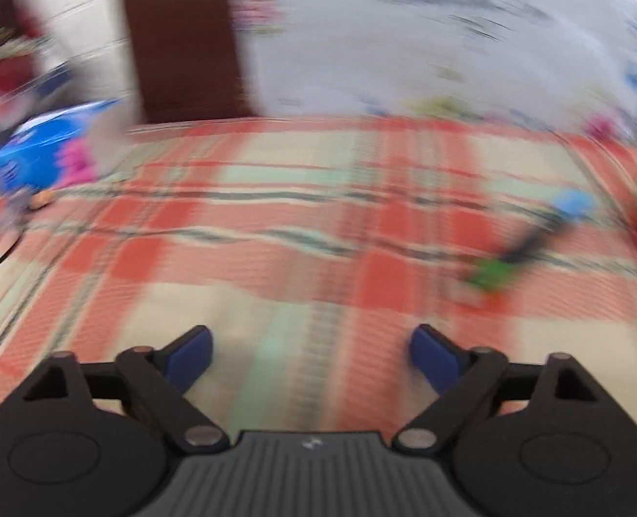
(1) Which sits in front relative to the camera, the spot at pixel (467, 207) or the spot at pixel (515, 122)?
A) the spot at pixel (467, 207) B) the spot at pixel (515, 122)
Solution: A) the spot at pixel (467, 207)
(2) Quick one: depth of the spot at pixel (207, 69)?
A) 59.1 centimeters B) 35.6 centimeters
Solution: B) 35.6 centimeters
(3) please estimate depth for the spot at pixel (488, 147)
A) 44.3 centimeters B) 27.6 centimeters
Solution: B) 27.6 centimeters
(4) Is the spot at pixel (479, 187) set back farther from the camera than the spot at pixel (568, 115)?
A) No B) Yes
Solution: A) No
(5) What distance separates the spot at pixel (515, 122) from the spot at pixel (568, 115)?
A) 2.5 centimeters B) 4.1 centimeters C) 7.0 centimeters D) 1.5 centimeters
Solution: C) 7.0 centimeters
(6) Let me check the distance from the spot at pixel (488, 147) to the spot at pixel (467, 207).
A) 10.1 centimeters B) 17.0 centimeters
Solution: A) 10.1 centimeters
